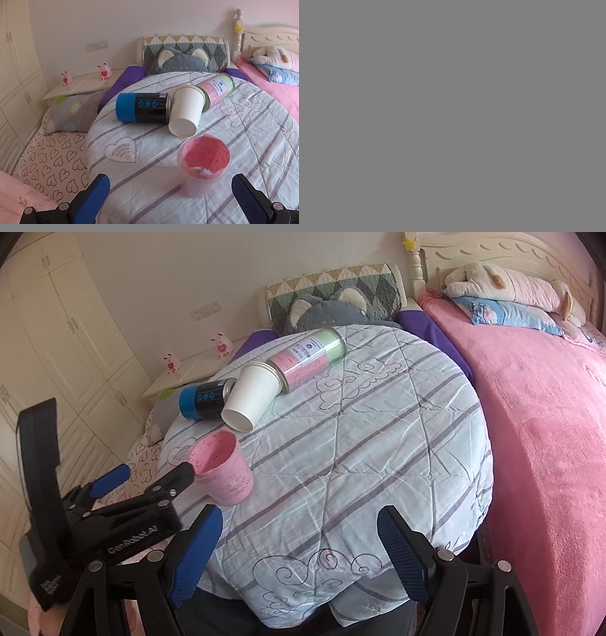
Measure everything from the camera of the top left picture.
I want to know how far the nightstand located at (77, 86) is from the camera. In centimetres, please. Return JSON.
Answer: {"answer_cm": 116.8}
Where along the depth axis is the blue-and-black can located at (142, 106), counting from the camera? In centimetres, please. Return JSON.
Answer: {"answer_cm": 28.6}
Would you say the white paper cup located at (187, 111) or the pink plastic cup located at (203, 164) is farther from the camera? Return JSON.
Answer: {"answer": "white paper cup"}
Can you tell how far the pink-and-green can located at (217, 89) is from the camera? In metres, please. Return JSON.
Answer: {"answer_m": 0.325}
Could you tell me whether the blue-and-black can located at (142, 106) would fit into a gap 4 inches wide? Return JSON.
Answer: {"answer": true}
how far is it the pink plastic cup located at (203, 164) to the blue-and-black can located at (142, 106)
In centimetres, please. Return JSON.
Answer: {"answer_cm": 16.1}
